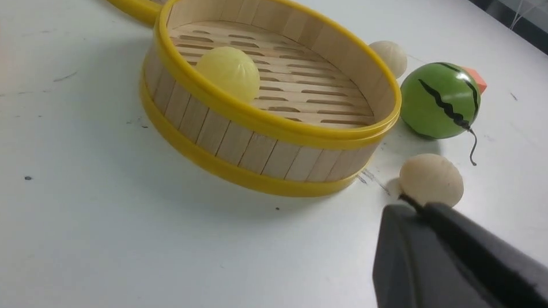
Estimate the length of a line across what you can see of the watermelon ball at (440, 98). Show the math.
Actual size ≈ 7.4 cm
Edge pixels: (439, 138), (441, 62)
Apparent size = √((441 − 439)² + (138 − 62)²) = 76 px
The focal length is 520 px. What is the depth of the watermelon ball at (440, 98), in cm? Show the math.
Distance from the camera = focal length × actual size ÷ apparent size = 520 × 7.4 ÷ 76 = 50.6 cm
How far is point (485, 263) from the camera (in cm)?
9.2
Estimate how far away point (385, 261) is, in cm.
10.8
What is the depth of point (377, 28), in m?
0.749
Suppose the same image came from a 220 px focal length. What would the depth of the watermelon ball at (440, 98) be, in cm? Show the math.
Distance from the camera = focal length × actual size ÷ apparent size = 220 × 7.4 ÷ 76 = 21.4 cm
